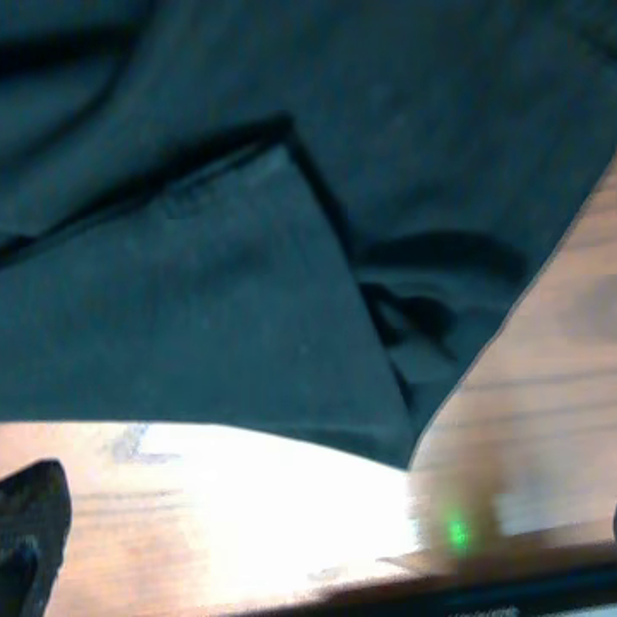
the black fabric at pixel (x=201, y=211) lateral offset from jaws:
left 5.2 cm
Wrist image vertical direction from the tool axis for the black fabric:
up
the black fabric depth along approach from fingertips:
12.5 cm
